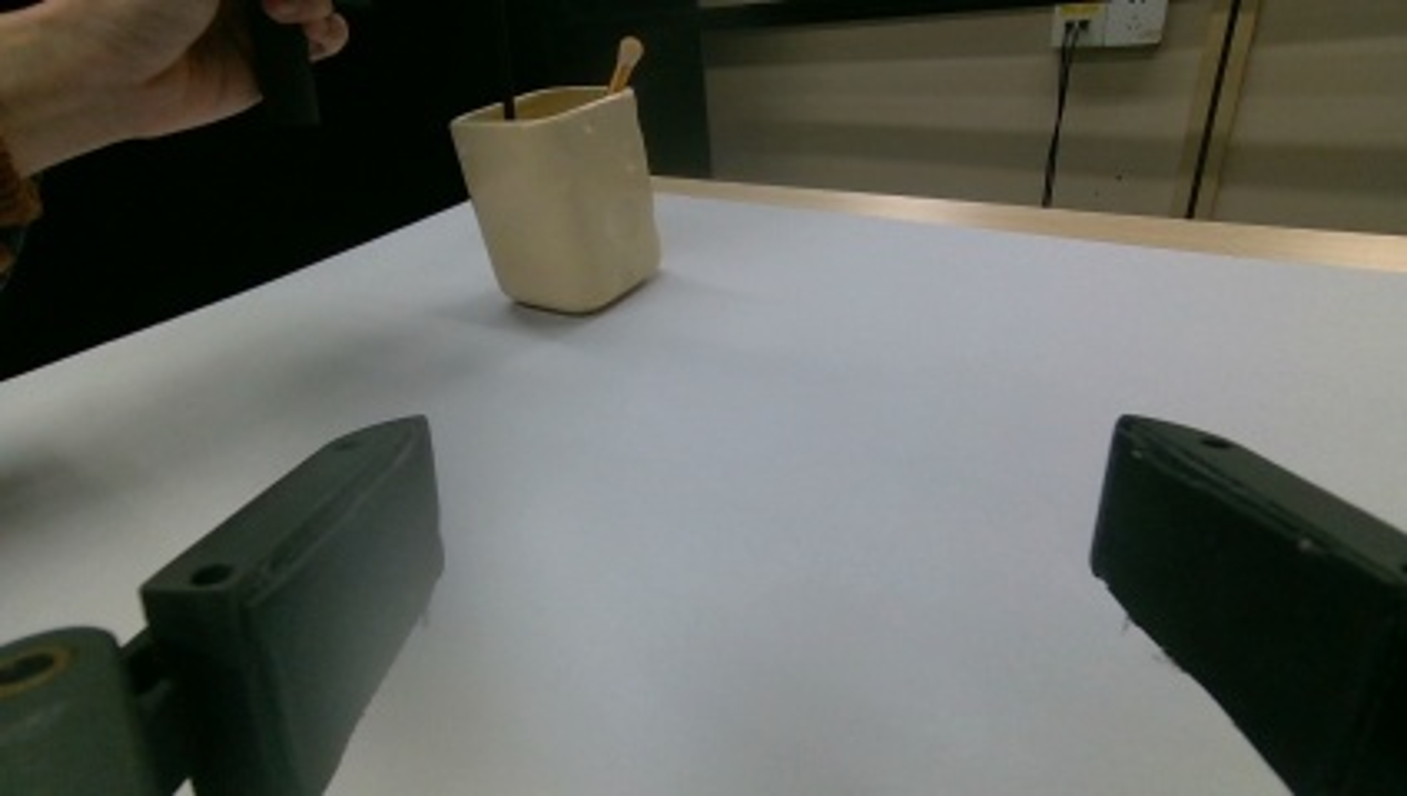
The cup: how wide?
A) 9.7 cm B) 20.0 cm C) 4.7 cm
A)
